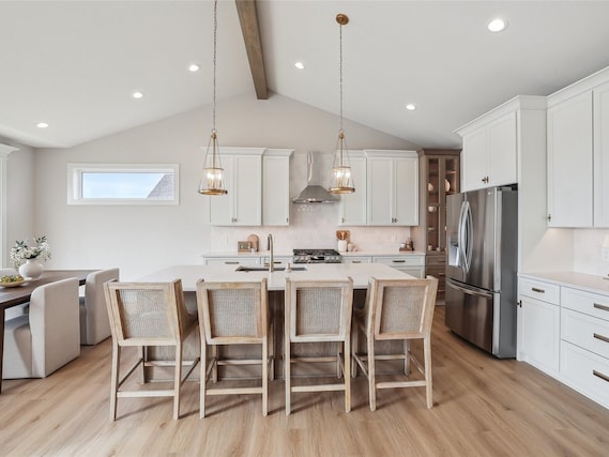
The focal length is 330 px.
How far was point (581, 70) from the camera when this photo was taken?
291cm

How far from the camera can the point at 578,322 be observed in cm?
260

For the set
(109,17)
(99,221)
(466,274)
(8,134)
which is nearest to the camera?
(109,17)

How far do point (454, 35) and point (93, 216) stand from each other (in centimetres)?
548

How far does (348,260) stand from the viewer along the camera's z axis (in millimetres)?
5061

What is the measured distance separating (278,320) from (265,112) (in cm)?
381

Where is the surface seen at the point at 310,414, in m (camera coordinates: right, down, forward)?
(0.04, 1.29, 2.32)

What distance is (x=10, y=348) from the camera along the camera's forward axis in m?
2.81

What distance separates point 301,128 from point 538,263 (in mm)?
3821

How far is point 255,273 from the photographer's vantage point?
303 centimetres

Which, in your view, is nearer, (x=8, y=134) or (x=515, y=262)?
(x=515, y=262)

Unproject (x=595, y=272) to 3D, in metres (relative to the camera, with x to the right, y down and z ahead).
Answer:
(2.68, 0.40, 3.08)

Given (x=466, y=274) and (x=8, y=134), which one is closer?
(x=466, y=274)

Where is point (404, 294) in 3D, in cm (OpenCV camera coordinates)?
(69, 46, 233)

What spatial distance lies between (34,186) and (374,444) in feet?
19.8

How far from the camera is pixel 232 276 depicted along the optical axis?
2.81 metres

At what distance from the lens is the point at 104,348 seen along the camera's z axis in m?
3.59

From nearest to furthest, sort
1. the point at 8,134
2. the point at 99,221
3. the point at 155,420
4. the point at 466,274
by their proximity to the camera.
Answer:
the point at 155,420, the point at 466,274, the point at 8,134, the point at 99,221

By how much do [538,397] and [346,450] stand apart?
1646 mm

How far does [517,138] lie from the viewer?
316 centimetres

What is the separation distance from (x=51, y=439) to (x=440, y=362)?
3072 millimetres

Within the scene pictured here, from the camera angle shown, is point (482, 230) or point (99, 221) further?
point (99, 221)

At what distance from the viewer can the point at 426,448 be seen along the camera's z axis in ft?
6.45
